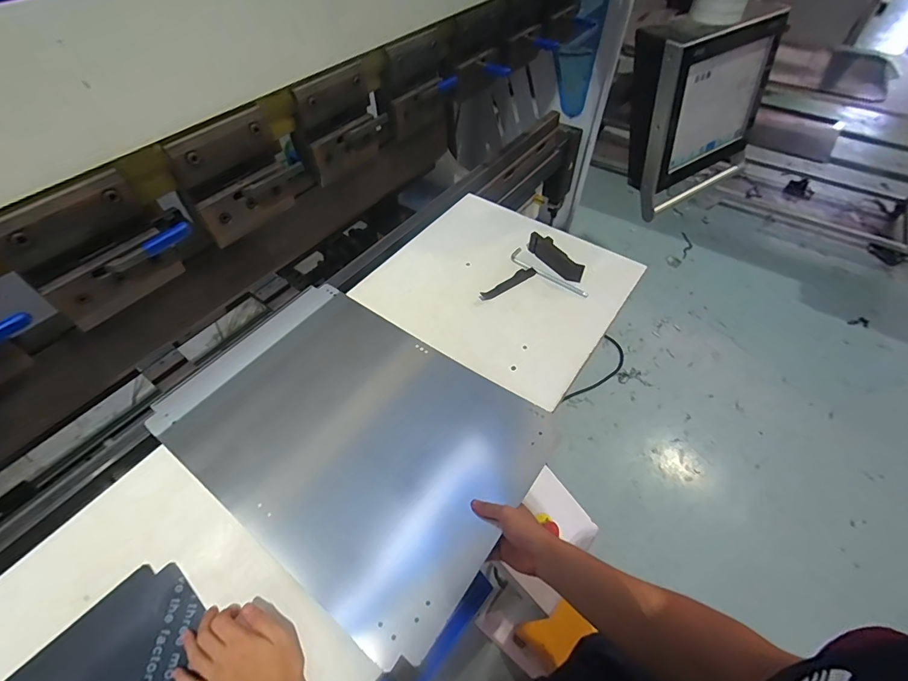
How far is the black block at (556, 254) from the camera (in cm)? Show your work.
Opposite edges: (530, 236), (581, 279)
True span ≈ 15.1 cm
Apparent span = √((581 - 530)² + (279 - 236)²) = 67 px
Focal length ≈ 420 px
Distance from the camera = focal length · true span / apparent span = 420 · 15.1 / 67 = 94.7 cm
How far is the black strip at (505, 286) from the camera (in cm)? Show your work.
Opposite edges: (481, 299), (534, 268)
True span ≈ 13.7 cm
Apparent span = √((534 - 481)² + (299 - 268)²) = 61 px
Distance from the camera = focal length · true span / apparent span = 420 · 13.7 / 61 = 94.3 cm
